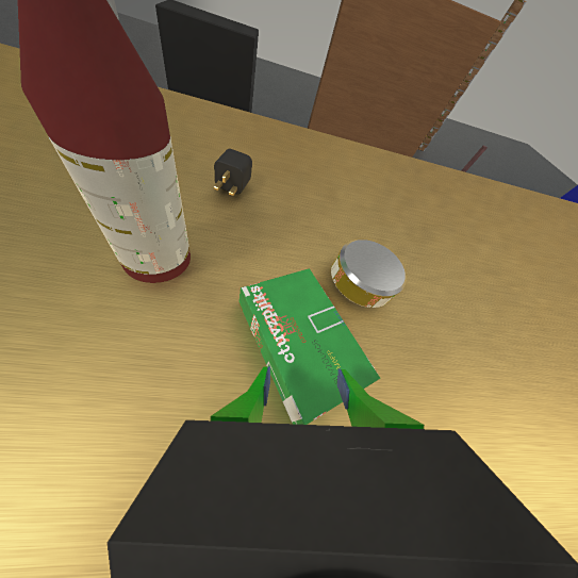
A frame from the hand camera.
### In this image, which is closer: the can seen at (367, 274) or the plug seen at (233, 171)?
can

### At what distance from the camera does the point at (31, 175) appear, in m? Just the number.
0.269

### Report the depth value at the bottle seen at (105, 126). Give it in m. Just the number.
0.119

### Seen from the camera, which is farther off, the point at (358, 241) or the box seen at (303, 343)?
point at (358, 241)

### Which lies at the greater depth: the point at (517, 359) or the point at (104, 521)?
point at (517, 359)

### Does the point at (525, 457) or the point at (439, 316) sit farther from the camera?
point at (439, 316)

